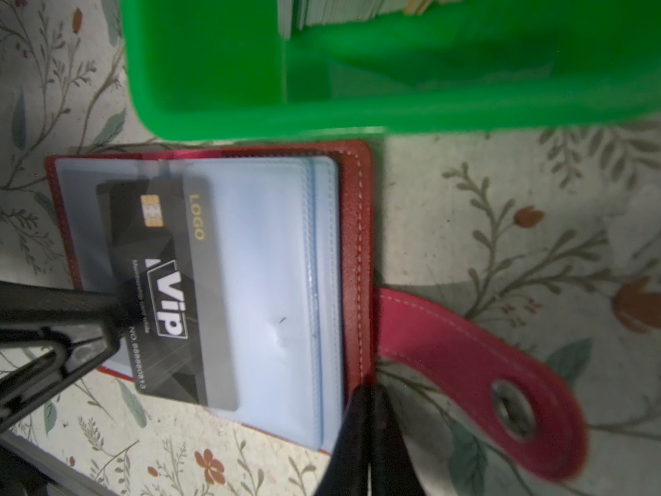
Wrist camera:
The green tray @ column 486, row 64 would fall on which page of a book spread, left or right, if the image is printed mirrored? left
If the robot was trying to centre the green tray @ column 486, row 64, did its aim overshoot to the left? yes
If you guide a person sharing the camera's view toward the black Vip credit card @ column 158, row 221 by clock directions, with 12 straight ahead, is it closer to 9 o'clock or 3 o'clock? 9 o'clock
